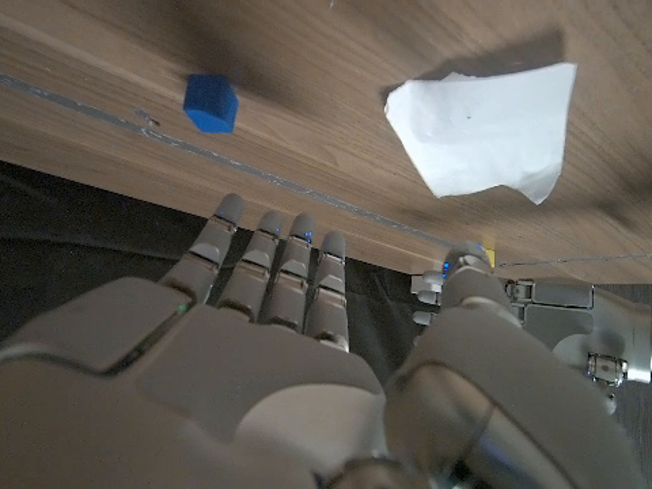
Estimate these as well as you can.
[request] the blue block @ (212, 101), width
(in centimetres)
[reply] 3.6
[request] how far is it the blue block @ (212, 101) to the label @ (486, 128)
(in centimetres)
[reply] 18.4
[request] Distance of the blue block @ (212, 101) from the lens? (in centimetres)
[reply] 19.8
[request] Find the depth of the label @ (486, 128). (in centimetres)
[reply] 20.4
